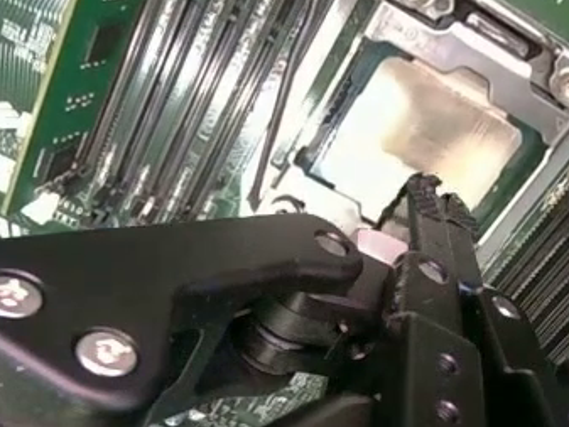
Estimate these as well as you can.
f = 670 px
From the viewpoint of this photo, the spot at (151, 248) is 91 mm away.
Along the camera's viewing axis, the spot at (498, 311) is 119 mm out.
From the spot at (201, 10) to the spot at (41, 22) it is 42 mm.
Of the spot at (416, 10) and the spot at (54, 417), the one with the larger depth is the spot at (416, 10).
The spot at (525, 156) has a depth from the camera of 175 mm.
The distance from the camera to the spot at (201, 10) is 171 mm.
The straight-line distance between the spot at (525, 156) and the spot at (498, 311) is 71 mm.
